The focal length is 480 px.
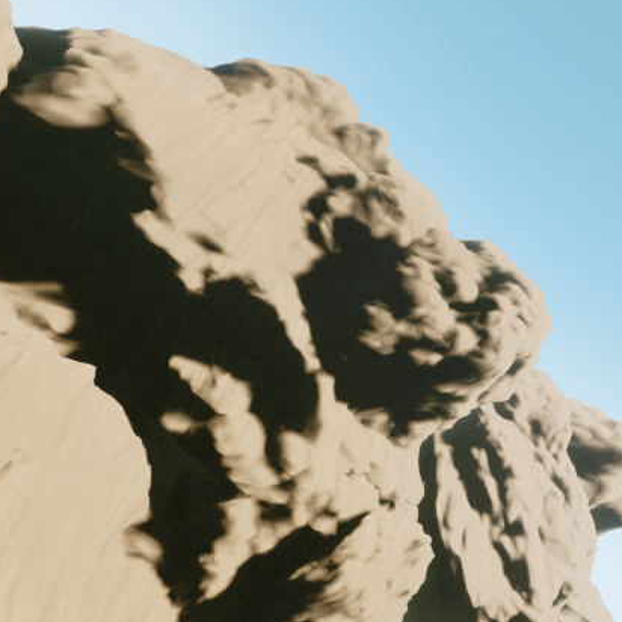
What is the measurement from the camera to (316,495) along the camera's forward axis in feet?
90.8

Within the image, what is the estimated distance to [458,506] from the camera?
45095mm

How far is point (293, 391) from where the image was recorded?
3075 cm

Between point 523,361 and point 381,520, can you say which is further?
point 523,361

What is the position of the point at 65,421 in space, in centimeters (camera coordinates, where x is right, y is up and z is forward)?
(-1103, -513, 2240)

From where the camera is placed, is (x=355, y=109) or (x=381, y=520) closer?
(x=381, y=520)

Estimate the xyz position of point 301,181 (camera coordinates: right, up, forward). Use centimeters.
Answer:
(-54, 933, 3713)

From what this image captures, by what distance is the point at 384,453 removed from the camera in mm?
31924

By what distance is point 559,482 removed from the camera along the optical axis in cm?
5326

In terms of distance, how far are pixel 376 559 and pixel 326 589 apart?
12.2 ft

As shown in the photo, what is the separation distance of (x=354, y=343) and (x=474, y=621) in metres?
29.2

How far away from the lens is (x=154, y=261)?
30.1m

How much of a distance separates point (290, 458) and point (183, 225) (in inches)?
599

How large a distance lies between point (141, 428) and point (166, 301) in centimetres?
811

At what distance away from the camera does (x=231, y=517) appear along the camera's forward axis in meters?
26.0

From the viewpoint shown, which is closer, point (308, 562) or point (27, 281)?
point (308, 562)

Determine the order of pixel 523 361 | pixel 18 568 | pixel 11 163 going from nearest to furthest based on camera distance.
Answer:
pixel 18 568 → pixel 11 163 → pixel 523 361

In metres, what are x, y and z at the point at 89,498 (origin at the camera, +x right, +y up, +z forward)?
(-9.85, -8.51, 21.71)

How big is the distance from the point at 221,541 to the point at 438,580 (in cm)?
2627

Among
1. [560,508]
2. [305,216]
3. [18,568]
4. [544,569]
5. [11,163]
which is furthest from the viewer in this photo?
[560,508]

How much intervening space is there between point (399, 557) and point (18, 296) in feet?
94.5

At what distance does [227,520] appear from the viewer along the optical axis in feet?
85.5

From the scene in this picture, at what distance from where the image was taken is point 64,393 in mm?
22056
